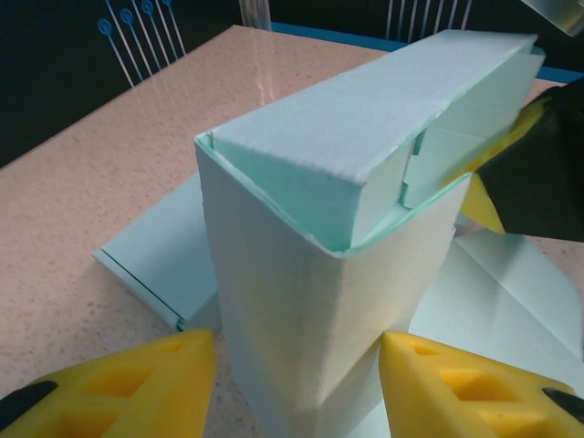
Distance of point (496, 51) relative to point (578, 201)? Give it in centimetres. 7.5 cm
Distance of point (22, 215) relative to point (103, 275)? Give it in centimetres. 14.0 cm
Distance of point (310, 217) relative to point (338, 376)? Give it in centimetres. 4.3 cm
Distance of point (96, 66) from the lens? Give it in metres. 0.469 m
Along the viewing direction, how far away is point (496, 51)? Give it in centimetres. 12.5 cm
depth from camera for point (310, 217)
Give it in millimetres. 64 mm
